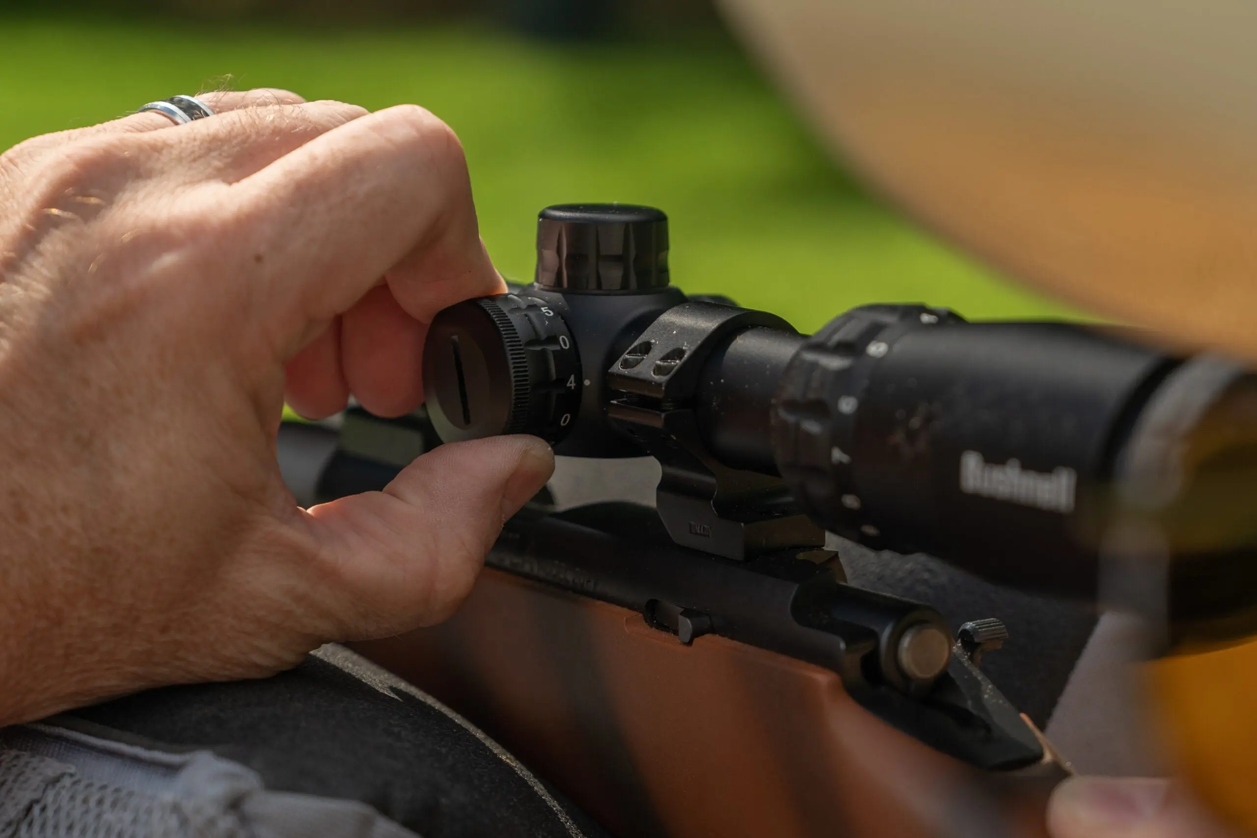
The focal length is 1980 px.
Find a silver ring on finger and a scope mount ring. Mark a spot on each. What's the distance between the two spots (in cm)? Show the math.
Silver ring on finger: pixel (180, 108), depth ≈ 39.6 cm
Scope mount ring: pixel (683, 450), depth ≈ 37.6 cm
Difference in the image plane ≈ 12.1 cm
Depth difference = 39.6 − 37.6 = 2.0 cm
Straight-line distance = √(difference in the image plane² + depth difference²) = √(12.1² + 2.0²) = 12.3 cm
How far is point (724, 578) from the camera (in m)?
0.374
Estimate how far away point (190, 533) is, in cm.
35.3
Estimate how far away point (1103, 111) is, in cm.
25.8
